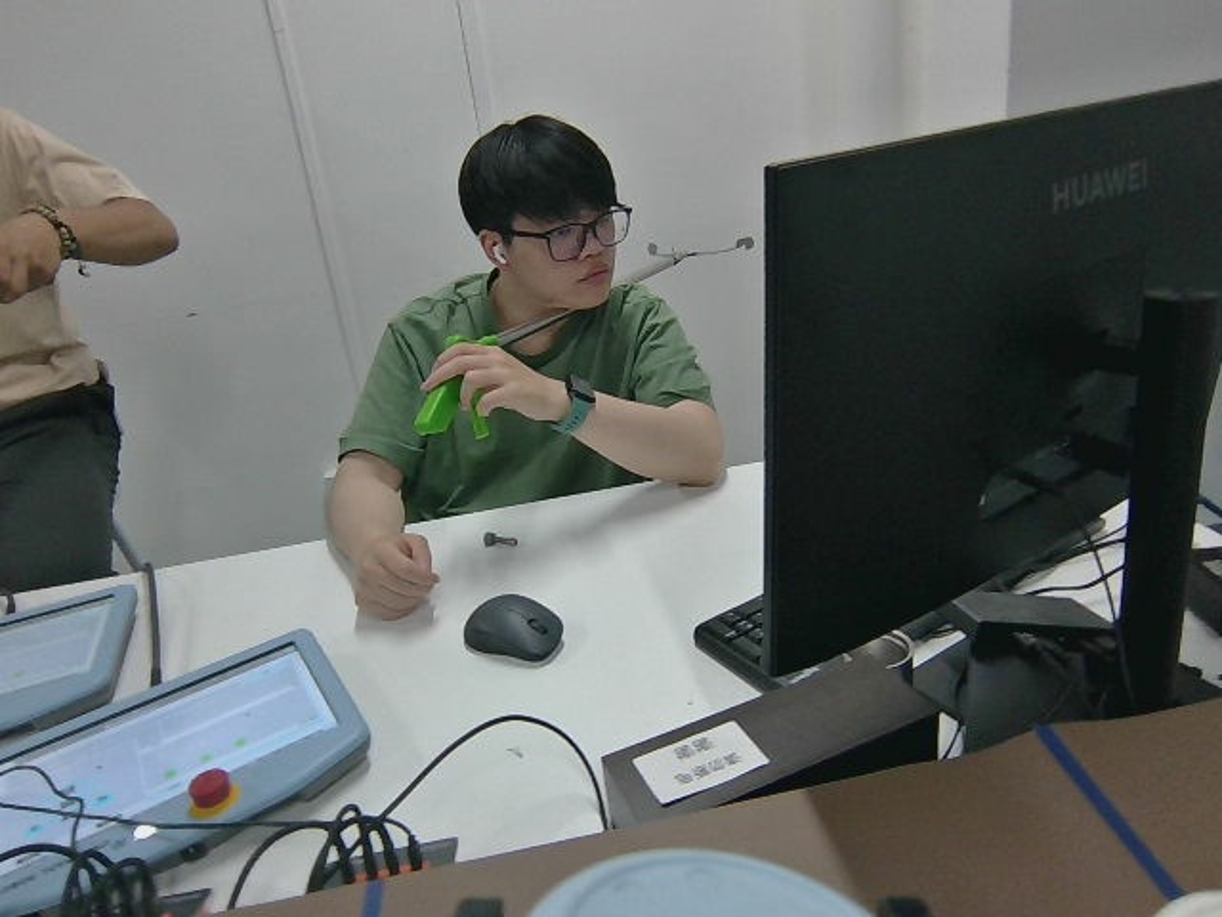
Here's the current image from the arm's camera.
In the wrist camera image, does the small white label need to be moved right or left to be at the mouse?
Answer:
left
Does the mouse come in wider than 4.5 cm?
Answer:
Yes
